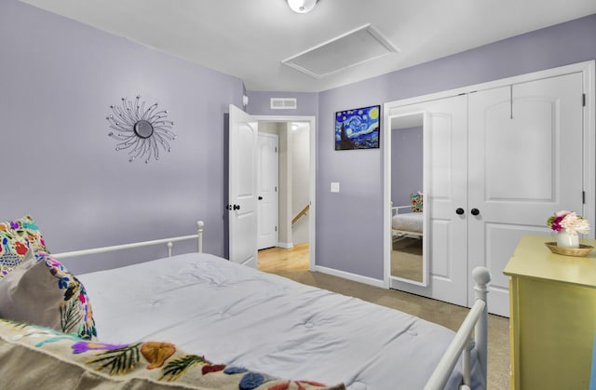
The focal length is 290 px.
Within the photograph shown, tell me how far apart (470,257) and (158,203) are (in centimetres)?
297

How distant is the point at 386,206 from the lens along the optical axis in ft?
10.7

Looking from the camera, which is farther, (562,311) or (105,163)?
(105,163)

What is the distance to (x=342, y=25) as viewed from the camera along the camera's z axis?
7.35 ft

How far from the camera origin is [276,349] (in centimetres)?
98

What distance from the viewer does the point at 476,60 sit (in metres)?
2.64

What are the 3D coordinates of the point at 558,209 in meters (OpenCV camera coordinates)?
(2.06, 0.12, 2.29)

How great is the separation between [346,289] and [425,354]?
237 cm

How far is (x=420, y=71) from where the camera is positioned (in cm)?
298

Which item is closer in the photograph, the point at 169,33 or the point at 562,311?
the point at 562,311

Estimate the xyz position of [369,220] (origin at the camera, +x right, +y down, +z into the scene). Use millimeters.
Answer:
(844, 298, 3424)

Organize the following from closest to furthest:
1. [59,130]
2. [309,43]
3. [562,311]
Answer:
[562,311] → [59,130] → [309,43]

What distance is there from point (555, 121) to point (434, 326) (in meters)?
2.18

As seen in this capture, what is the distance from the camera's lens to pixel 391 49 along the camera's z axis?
2.62 meters

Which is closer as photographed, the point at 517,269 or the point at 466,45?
the point at 517,269

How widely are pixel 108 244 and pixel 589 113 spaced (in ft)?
12.7

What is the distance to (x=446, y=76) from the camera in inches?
111

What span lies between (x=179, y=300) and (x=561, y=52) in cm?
321

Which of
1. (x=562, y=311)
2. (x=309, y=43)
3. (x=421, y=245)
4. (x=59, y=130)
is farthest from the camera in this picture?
(x=421, y=245)

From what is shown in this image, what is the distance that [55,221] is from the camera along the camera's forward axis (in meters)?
2.12

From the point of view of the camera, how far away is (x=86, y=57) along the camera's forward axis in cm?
227

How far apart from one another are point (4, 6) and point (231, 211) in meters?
2.21

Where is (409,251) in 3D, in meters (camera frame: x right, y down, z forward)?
(1.19, 0.61, 3.10)
